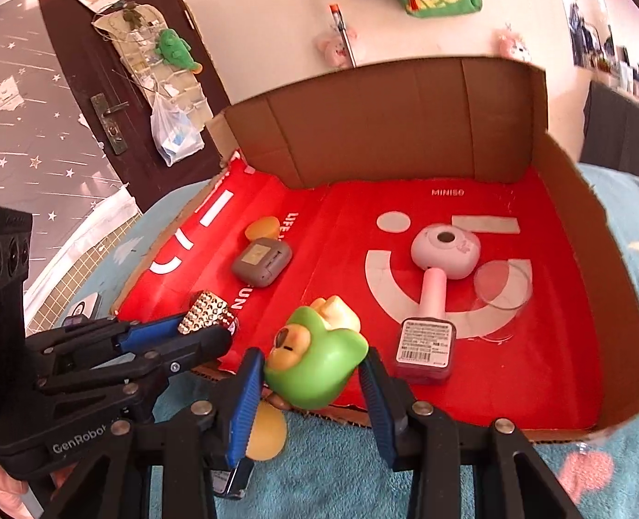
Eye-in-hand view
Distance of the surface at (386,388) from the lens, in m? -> 0.085 m
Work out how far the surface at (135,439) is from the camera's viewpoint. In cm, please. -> 5.6 cm
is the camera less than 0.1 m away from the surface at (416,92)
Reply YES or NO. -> NO
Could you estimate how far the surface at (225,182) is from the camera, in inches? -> 12.9 in
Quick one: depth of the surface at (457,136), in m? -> 0.246 m
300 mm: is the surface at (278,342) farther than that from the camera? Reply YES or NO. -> NO
